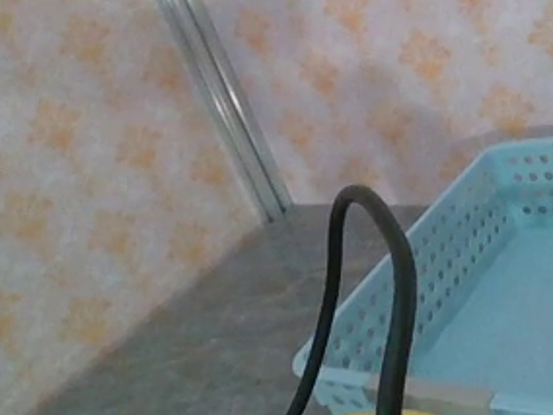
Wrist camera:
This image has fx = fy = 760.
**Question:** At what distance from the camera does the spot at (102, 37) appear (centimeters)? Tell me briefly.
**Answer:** In camera coordinates, the spot at (102, 37) has a depth of 81.9cm.

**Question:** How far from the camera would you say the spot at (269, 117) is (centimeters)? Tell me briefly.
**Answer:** In this image, the depth of the spot at (269, 117) is roughly 89.4cm.

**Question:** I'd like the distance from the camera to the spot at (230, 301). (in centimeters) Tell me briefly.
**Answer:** From the lens, the spot at (230, 301) is about 78.2cm away.

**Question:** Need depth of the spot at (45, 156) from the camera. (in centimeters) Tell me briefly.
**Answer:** The camera is separated from the spot at (45, 156) by 78.5cm.

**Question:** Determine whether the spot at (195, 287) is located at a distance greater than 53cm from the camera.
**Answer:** yes

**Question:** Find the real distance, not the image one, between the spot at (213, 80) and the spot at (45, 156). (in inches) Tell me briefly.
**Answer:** The direct distance between the spot at (213, 80) and the spot at (45, 156) works out to 8.1in.

